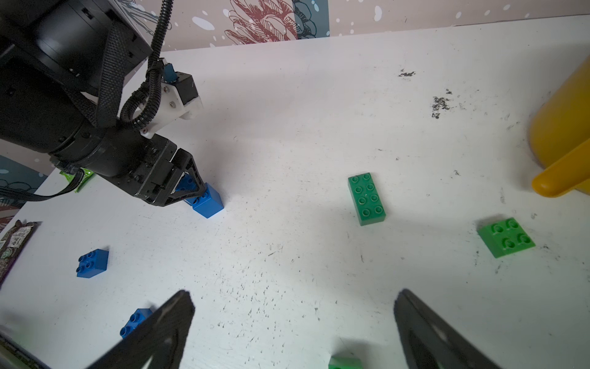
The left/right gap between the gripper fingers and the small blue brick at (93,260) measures 32.3 cm to the left.
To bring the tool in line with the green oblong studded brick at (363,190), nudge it right.
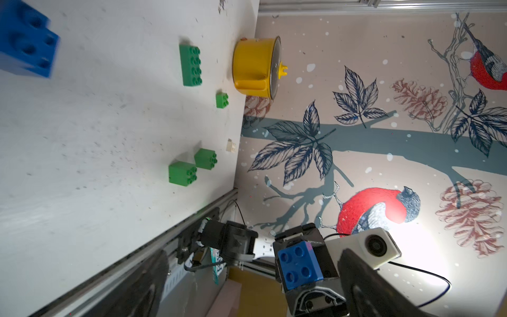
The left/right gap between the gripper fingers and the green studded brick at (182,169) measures 12.8 cm to the left.
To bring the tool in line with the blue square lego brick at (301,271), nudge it right.
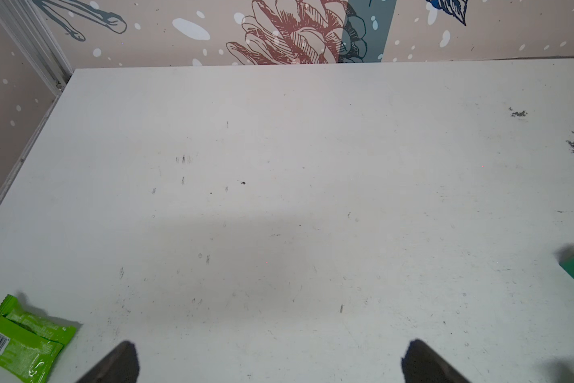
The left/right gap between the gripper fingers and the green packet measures 23.8 cm to the left.
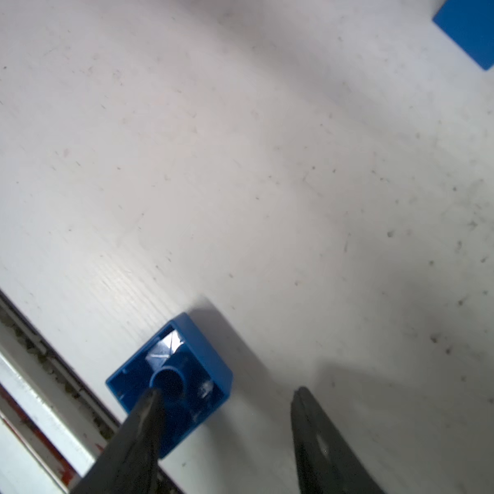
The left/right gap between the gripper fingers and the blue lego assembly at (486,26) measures 10.0 cm to the right.
